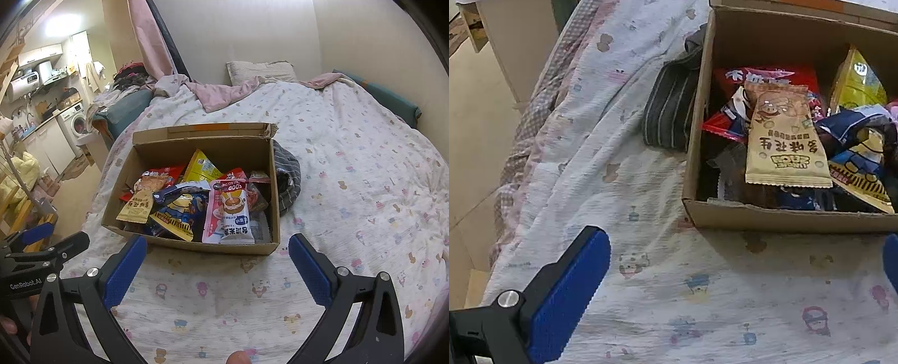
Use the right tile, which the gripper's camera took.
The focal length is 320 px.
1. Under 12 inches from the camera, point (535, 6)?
nope
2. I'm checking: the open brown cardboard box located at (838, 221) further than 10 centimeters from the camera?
yep
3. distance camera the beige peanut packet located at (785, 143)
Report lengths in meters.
approximately 0.216 meters
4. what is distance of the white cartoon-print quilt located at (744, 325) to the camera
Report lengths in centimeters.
approximately 23.3 centimeters
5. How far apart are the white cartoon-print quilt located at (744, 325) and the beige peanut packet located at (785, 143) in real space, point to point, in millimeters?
approximately 146 millimeters
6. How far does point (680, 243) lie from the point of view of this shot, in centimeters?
approximately 28.2 centimeters
